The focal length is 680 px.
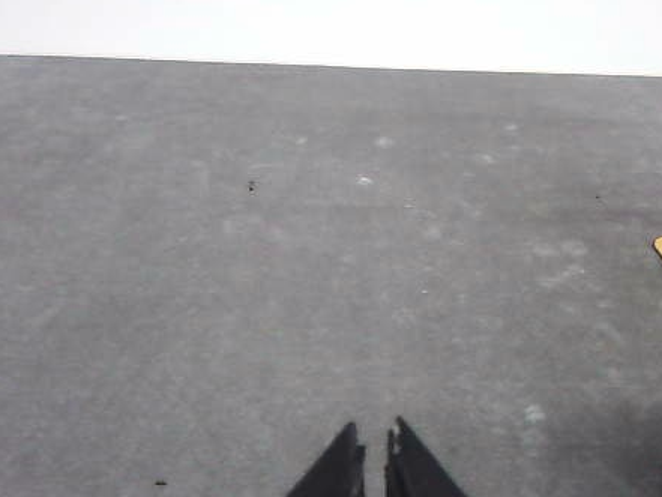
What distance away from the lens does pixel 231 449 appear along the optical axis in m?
0.262

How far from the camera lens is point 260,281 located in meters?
0.363

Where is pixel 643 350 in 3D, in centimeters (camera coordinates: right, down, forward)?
(14.9, 4.9, 31.6)

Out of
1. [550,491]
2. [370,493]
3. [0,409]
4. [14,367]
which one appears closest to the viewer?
[370,493]

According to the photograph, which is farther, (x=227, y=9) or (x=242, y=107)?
(x=227, y=9)

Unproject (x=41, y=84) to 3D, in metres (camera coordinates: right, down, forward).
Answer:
(-0.255, -0.144, 0.631)

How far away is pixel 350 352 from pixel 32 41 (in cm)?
54.8

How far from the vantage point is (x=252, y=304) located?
13.57 inches

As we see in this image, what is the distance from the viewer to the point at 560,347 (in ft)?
1.038

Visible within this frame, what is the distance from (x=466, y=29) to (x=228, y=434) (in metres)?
0.532

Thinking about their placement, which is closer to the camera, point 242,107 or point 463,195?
point 463,195

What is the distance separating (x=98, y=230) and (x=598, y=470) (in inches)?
11.69

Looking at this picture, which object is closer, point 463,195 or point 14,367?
point 14,367

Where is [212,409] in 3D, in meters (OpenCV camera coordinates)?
(-0.048, 0.066, 0.281)

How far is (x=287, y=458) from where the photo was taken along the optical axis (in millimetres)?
258

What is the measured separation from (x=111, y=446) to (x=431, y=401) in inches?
5.04

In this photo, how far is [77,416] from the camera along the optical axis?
277mm

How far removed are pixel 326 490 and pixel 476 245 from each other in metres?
0.316

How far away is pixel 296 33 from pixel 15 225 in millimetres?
371

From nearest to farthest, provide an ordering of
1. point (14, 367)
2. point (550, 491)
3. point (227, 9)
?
point (550, 491) < point (14, 367) < point (227, 9)

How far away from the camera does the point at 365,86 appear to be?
0.649 metres

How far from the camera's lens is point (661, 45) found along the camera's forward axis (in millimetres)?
680

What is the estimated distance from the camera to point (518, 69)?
2.292ft
